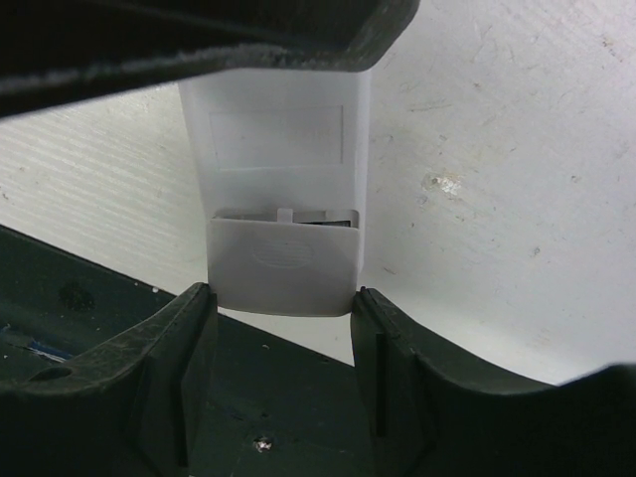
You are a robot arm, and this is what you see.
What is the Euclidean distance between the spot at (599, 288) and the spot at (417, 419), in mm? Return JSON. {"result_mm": 149}
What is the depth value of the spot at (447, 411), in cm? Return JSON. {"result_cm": 6.7}
